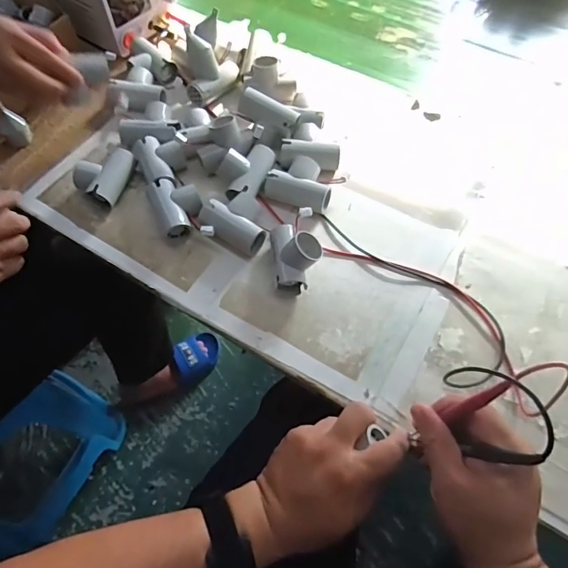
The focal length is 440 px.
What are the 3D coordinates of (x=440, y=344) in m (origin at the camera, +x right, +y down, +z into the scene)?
(0.160, 0.061, 0.447)

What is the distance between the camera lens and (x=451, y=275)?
1.598 feet

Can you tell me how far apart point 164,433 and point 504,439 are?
965 millimetres

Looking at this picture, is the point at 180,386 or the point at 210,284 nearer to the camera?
the point at 210,284

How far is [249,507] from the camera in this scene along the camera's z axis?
1.184 ft

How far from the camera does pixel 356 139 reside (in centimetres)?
58.2

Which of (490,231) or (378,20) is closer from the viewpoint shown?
(490,231)

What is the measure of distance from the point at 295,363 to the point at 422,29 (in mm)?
639

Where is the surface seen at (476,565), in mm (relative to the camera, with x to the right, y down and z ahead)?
(135, 197, 307)

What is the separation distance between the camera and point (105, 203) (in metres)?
0.53

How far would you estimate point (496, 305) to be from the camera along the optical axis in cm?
46.9

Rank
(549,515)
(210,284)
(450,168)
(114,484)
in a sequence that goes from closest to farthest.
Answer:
1. (549,515)
2. (210,284)
3. (450,168)
4. (114,484)

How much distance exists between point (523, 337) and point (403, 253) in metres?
0.15

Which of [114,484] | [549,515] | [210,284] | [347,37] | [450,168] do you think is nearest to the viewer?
[549,515]

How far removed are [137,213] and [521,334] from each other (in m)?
0.45

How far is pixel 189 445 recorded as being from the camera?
3.642ft

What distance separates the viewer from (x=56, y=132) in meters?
0.60

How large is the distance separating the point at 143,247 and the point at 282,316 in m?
0.19

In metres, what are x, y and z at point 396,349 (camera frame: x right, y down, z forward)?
(0.113, 0.066, 0.443)

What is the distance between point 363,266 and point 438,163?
194 mm

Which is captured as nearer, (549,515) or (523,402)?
(549,515)

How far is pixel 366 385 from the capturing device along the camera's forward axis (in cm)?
42.6

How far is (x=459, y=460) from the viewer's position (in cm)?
32.8
